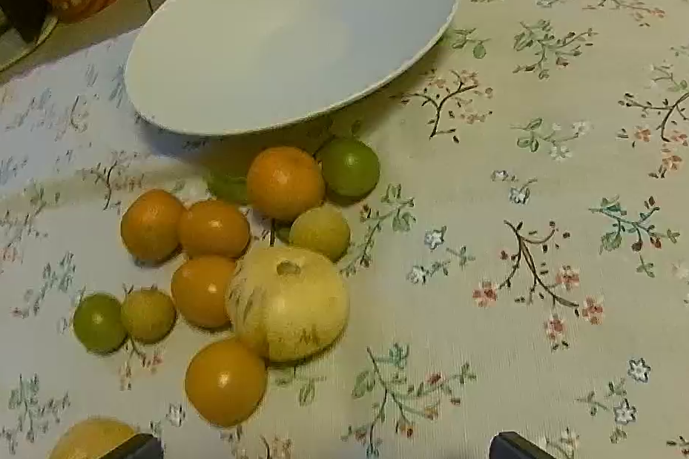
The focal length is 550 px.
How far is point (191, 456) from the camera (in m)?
0.232
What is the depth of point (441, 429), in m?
0.201
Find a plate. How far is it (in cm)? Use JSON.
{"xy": [307, 21], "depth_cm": 33.4}
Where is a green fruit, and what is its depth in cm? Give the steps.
Position in the image: (97, 322)
Edge pixels: (91, 294), (105, 353)
Size in the image = sqrt((105 - 91)^2 + (353 - 294)^2) = 61 px
Physical size ≈ 3.0 cm
Depth = focal length * physical size / size in the image = 550 * 3.0 / 61 = 27.0 cm
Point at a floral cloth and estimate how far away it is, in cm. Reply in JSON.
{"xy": [636, 235], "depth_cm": 21.0}
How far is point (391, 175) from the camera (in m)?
0.259
